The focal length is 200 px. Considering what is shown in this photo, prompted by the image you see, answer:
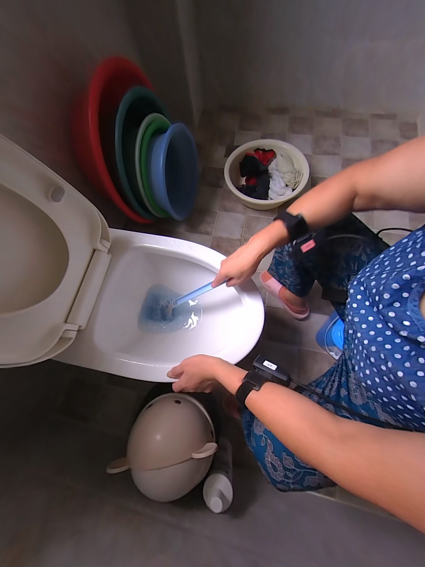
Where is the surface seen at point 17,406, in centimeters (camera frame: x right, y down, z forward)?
(-69.6, 44.0, 70.1)

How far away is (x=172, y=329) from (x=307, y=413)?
43.6 cm

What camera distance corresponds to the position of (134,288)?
63.5 centimetres

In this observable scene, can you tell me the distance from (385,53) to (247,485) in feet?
6.009

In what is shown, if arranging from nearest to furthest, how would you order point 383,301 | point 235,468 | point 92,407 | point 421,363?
1. point 421,363
2. point 383,301
3. point 235,468
4. point 92,407

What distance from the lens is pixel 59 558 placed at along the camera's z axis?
33.0 centimetres

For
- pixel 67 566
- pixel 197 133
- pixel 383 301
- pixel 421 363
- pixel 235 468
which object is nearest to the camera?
pixel 421 363

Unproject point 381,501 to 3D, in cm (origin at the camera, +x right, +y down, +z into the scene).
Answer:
(17.4, 22.5, 20.2)

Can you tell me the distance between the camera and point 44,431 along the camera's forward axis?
0.693 m

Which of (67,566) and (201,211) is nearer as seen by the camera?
(67,566)

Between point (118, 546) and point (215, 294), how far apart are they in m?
0.550

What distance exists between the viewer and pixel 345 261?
467 mm

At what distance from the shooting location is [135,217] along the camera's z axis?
0.848 metres

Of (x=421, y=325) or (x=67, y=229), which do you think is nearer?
(x=421, y=325)

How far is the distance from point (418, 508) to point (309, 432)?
0.342 ft

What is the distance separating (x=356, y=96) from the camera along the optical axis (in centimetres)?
105.6

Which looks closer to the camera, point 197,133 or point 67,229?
point 67,229

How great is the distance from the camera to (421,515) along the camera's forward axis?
0.569 feet

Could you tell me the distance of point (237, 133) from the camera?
3.738ft

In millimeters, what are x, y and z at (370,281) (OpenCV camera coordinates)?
(233, -3, 290)

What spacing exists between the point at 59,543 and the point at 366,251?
834mm

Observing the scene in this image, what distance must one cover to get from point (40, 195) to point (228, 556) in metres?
0.800

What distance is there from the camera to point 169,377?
0.434 meters
